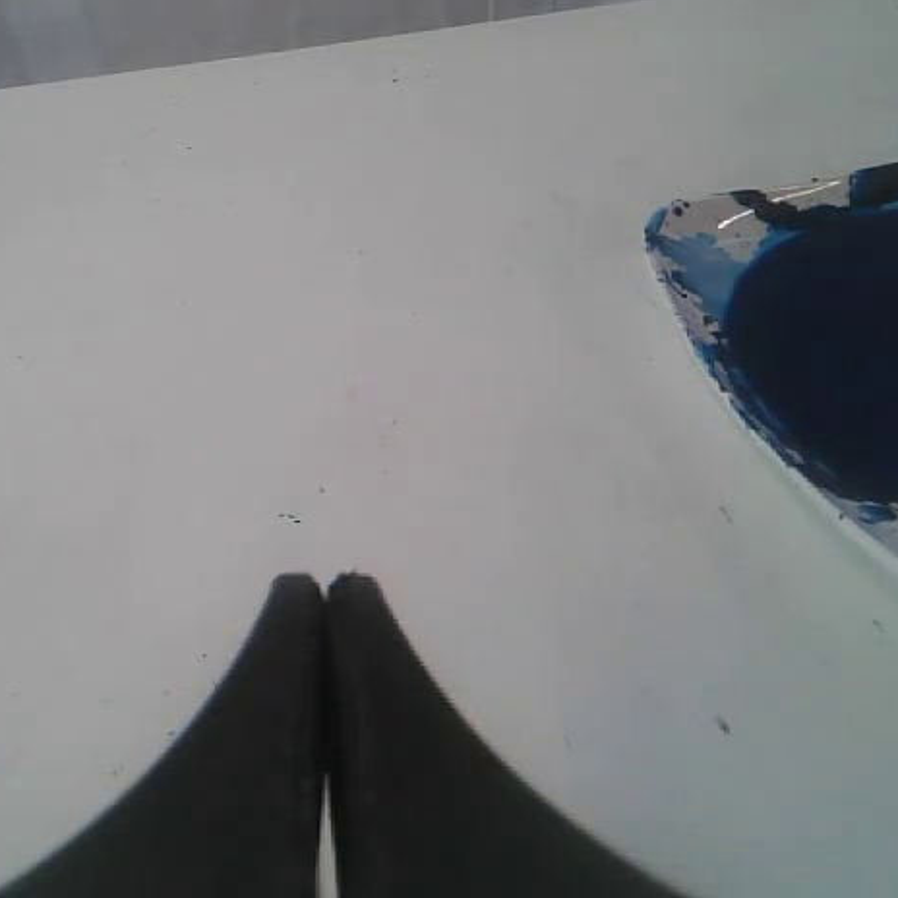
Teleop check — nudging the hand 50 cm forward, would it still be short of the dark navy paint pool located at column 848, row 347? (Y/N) N.
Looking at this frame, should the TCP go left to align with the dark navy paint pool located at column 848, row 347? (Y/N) N.
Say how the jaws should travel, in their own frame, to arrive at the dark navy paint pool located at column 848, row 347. Right 18.1 cm, then down 3.0 cm, then forward 21.2 cm.
